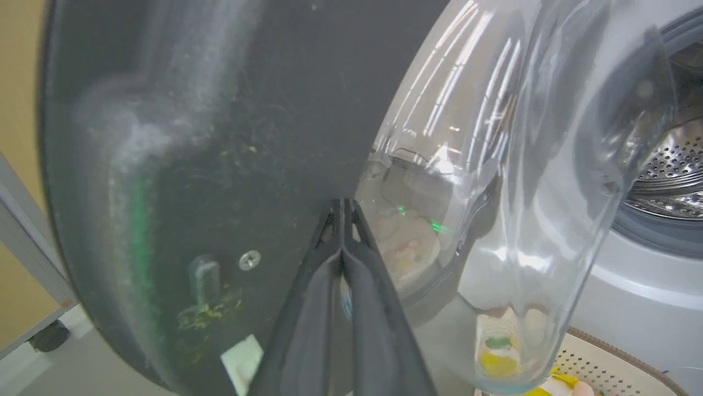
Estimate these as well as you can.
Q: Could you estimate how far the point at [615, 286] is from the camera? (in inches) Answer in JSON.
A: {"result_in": 16.3}
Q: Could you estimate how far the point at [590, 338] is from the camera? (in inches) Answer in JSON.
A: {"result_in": 16.6}
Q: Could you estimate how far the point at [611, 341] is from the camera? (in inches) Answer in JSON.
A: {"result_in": 18.0}
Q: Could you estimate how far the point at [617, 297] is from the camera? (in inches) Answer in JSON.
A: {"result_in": 16.6}
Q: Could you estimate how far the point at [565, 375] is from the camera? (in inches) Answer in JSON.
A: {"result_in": 17.8}
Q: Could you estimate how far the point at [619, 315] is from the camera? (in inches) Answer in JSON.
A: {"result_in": 16.9}
